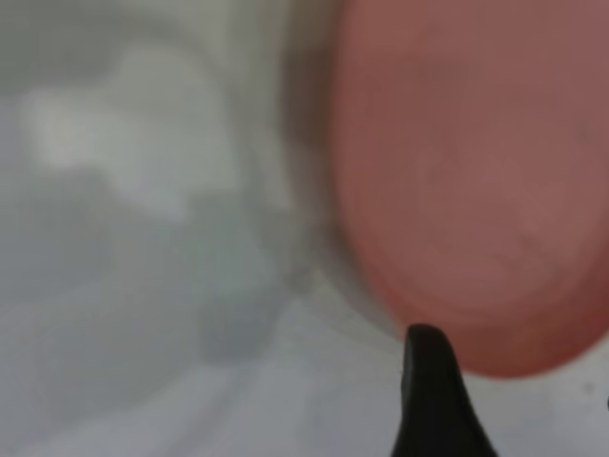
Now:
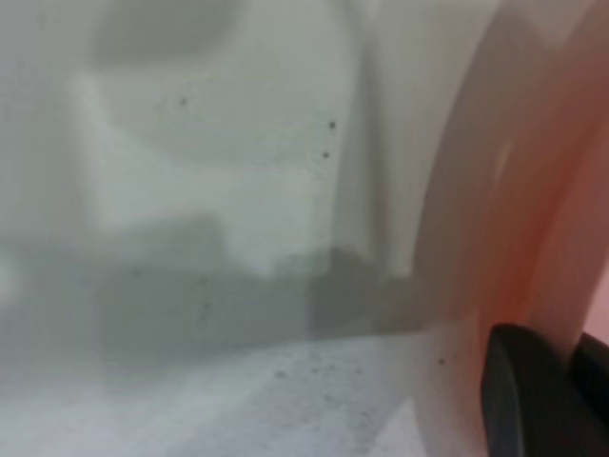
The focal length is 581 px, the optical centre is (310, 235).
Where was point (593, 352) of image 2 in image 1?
on the gripper
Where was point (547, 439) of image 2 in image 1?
on the gripper
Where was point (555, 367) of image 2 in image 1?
on the gripper
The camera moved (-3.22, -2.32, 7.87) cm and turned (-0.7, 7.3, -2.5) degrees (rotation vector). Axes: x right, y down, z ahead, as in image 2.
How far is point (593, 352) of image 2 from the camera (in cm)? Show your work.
Match in image 1: it moves with the camera, so can't triangulate
Estimated depth ≈ 10.9 cm
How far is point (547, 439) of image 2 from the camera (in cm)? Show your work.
Match in image 1: it moves with the camera, so can't triangulate
Estimated depth ≈ 8.4 cm
